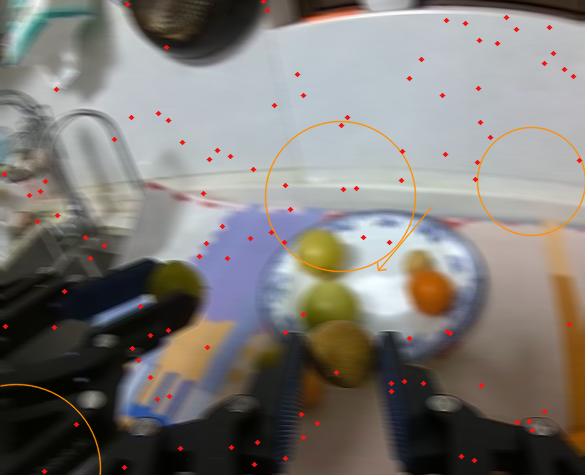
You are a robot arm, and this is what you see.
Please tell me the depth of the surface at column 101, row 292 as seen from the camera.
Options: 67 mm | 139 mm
139 mm
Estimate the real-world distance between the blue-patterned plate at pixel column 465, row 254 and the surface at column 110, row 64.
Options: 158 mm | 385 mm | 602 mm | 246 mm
602 mm
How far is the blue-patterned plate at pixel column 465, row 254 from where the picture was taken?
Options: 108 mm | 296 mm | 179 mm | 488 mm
296 mm
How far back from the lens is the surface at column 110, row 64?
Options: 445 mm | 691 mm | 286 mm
445 mm
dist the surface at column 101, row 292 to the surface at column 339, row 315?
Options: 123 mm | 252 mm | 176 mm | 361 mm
176 mm
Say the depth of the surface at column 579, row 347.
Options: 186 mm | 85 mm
186 mm
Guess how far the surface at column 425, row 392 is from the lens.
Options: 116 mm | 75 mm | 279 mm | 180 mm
75 mm
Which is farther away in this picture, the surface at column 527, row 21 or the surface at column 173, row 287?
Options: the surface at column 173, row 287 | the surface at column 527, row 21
the surface at column 527, row 21
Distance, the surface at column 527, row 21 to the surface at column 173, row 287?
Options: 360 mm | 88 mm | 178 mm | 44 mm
360 mm
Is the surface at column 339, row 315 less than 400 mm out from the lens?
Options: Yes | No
Yes
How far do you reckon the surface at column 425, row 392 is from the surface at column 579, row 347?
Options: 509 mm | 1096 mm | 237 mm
237 mm
